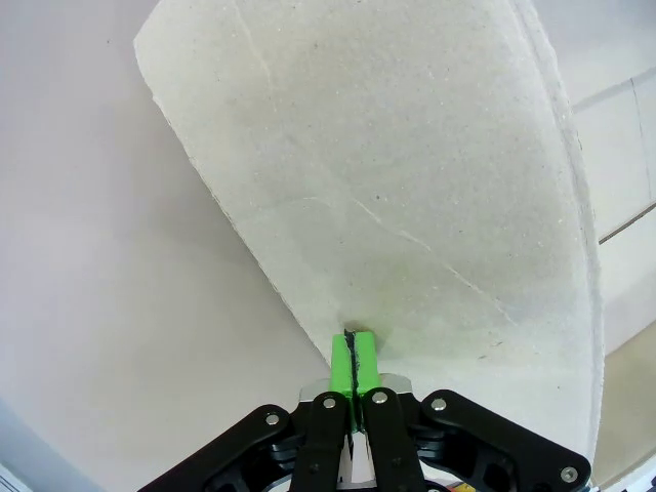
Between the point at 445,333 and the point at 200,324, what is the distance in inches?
5.84

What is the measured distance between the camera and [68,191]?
171 millimetres

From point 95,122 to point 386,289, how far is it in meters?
0.168

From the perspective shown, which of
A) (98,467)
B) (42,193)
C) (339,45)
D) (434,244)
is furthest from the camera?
(98,467)

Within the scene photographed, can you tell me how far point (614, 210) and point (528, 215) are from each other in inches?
6.21

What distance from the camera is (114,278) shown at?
198mm

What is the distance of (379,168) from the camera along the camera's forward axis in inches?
4.36

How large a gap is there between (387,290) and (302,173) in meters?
0.053

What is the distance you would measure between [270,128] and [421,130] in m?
0.050

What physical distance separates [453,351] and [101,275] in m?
0.201

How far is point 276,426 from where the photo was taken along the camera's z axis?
0.096 meters

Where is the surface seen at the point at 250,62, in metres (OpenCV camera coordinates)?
(-0.027, -0.064, 0.105)

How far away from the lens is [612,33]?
0.140 m

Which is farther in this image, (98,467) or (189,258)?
(98,467)

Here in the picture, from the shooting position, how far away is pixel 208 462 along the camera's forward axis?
0.083 m

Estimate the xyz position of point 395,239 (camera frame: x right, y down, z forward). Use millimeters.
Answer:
(21, -8, 123)

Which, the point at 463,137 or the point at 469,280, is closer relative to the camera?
the point at 463,137

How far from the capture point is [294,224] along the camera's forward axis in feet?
0.452

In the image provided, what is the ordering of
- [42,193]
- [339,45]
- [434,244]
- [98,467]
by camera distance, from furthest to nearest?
[98,467] > [42,193] > [434,244] > [339,45]

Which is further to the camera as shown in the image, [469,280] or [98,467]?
[98,467]

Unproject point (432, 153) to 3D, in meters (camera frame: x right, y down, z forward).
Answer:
(0.029, -0.032, 0.102)

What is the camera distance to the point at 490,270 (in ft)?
0.385

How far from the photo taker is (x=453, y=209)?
0.110m
